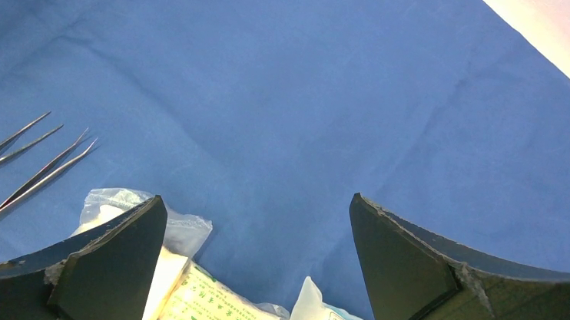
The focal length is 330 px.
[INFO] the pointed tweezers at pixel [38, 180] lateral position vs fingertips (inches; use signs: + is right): -7
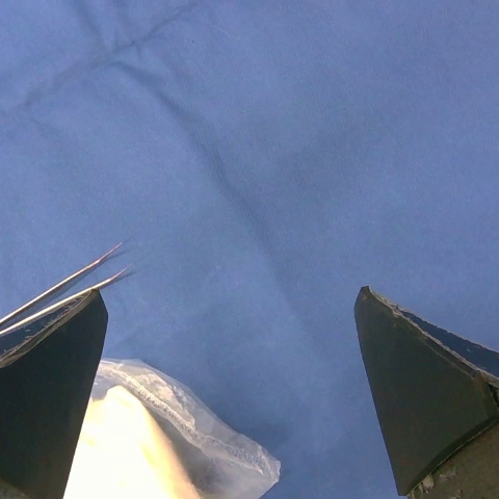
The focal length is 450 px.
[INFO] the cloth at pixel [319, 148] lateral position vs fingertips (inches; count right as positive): +2
